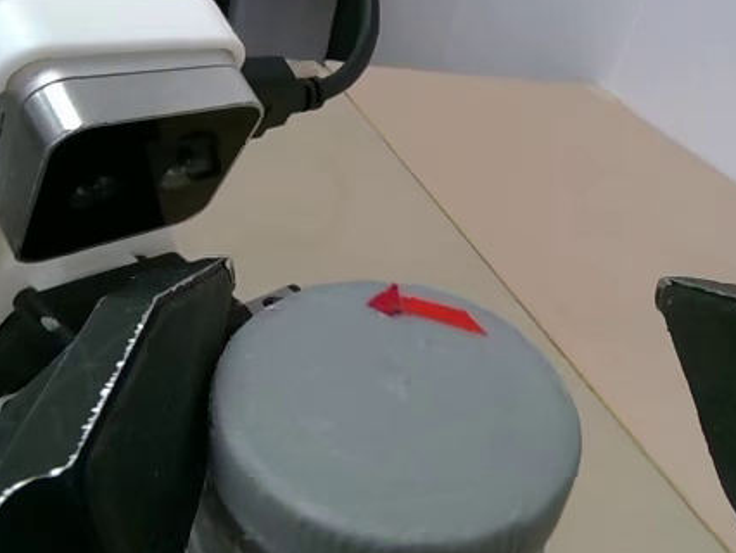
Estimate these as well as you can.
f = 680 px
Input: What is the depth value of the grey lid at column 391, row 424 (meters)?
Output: 0.080
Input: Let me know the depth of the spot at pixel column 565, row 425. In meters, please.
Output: 0.085
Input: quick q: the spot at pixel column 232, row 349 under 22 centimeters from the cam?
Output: Yes
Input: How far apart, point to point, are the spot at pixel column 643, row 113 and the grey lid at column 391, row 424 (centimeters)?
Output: 81.7
